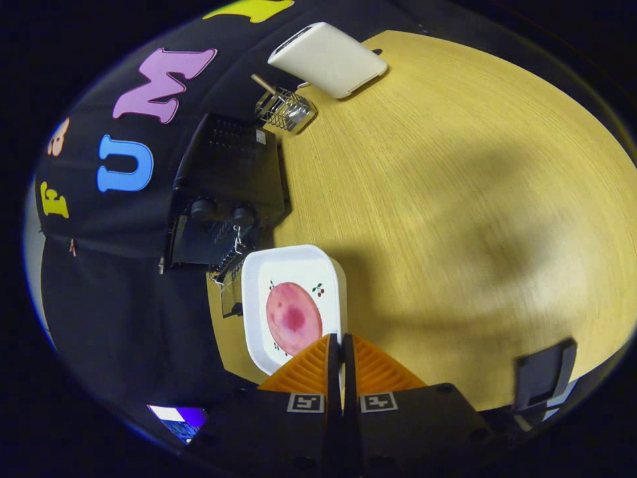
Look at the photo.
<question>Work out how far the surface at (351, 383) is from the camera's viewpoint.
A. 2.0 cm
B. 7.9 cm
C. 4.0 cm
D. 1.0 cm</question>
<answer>B. 7.9 cm</answer>
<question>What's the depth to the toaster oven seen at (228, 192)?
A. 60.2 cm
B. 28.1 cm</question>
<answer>B. 28.1 cm</answer>
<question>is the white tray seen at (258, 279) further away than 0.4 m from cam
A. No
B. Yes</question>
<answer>A. No</answer>
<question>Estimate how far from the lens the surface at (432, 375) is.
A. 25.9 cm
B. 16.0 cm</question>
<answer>B. 16.0 cm</answer>
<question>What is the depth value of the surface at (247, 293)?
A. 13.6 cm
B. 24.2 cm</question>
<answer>B. 24.2 cm</answer>
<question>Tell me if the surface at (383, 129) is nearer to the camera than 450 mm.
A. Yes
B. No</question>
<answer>A. Yes</answer>
